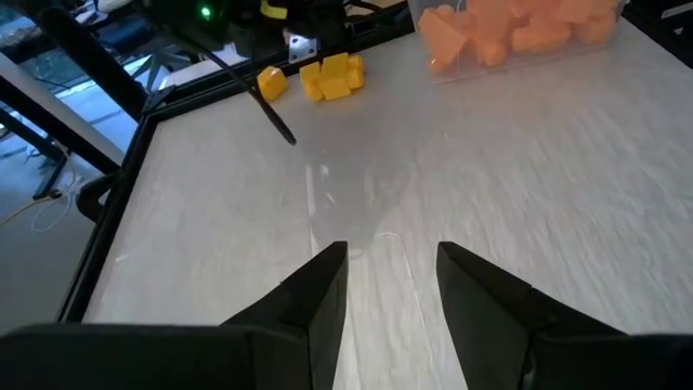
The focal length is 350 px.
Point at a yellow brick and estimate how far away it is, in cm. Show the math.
Pixel: (332, 82)
Edge pixels: (319, 77), (345, 75)
Size in pixels = sqrt((345 - 319)^2 + (77 - 75)^2) = 26 px
True size ≈ 3.8 cm
Depth = focal length * true size / size in pixels = 350 * 3.8 / 26 = 51.2 cm
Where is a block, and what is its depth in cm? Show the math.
Pixel: (273, 82)
Edge pixels: (262, 71), (279, 93)
Size in pixels = sqrt((279 - 262)^2 + (93 - 71)^2) = 28 px
True size ≈ 4.3 cm
Depth = focal length * true size / size in pixels = 350 * 4.3 / 28 = 53.8 cm
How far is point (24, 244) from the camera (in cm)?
205.5
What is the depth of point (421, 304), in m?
0.300
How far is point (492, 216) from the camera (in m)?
0.328
